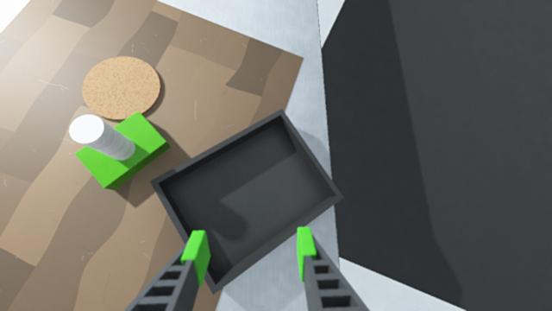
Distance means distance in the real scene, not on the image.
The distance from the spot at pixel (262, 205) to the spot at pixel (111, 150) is 16.4 cm.
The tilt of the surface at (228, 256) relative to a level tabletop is 0 degrees.
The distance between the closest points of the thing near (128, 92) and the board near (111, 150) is 0.4 cm.
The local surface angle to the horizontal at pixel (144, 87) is 0 degrees.
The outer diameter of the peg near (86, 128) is 2.5 cm.
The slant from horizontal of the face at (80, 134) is 0 degrees.
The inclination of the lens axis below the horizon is 73 degrees.
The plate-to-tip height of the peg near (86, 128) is 6.0 cm.
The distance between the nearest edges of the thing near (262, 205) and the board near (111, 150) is 2.8 cm.
